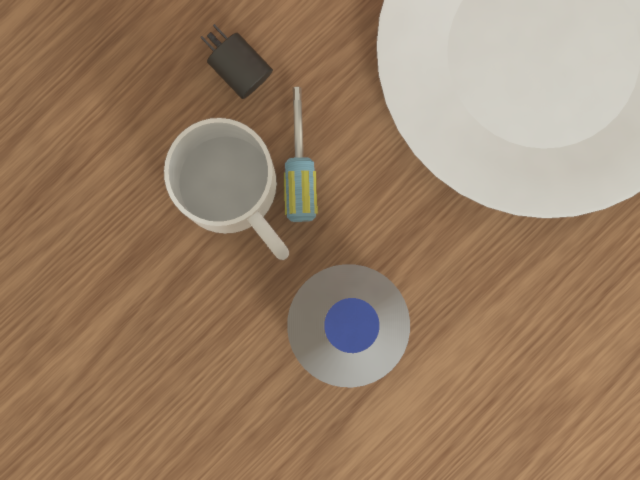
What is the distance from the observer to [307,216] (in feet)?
3.627

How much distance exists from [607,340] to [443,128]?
198mm

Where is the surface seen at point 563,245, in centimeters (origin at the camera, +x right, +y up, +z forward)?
(18.1, -0.4, 112.4)

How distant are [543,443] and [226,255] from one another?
0.272 m

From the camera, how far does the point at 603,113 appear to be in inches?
44.32

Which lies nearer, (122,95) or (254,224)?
(254,224)

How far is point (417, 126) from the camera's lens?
1112 mm

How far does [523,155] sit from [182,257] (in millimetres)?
264

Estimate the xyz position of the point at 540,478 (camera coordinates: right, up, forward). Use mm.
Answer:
(162, -175, 1115)

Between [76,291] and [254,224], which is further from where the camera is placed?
[76,291]

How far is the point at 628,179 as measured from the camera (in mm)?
1109

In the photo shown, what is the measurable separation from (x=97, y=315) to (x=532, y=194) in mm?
333

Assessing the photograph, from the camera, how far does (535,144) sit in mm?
1125

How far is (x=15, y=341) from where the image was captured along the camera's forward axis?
1122 mm

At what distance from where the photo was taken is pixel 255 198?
112.3 cm

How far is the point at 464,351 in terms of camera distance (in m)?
1.120
